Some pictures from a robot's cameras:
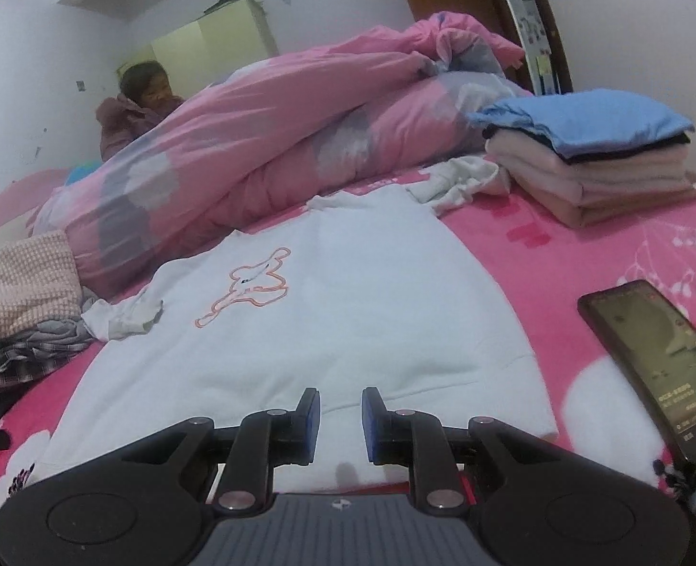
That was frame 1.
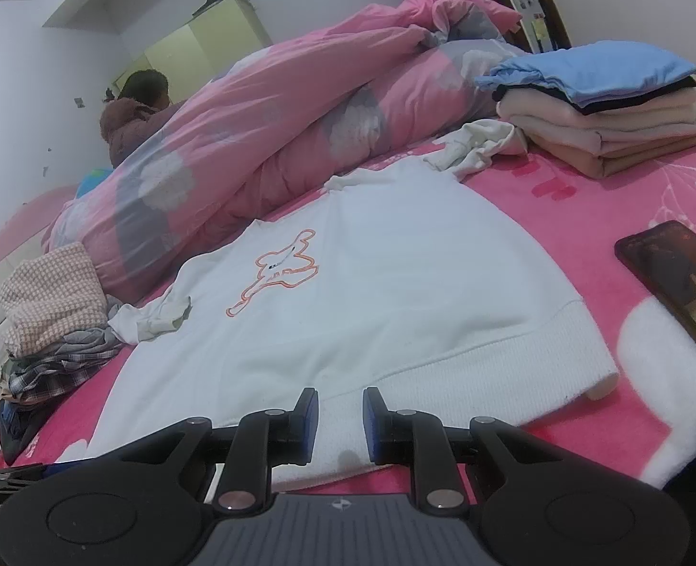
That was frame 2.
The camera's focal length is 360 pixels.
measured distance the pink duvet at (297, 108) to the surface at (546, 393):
67.0 cm.
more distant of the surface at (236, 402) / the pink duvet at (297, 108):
The pink duvet at (297, 108).
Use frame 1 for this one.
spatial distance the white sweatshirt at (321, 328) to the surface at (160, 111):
113.3 cm.
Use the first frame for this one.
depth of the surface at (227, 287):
49.2 cm.
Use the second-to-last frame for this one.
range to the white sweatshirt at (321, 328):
30.1 cm.
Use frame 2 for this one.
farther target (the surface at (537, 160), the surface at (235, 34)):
The surface at (235, 34).
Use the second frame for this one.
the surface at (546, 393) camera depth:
14.8 cm.
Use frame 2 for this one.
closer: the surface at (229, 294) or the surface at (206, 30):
The surface at (229, 294).
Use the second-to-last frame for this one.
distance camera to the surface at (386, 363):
23.1 cm.
